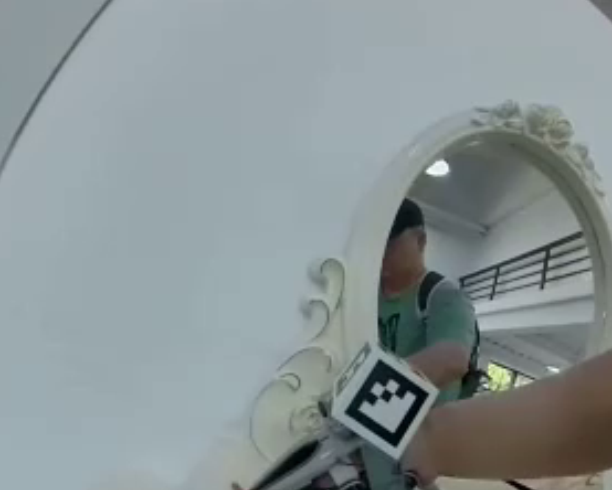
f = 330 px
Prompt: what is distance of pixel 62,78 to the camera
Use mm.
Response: 617 mm.

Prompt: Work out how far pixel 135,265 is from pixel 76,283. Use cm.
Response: 11.7 cm.

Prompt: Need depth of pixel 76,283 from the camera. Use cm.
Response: 48.7 cm.

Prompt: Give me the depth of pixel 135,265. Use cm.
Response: 49.3 cm.

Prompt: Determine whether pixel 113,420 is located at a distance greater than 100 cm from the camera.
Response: No.

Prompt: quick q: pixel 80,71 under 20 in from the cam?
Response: No.

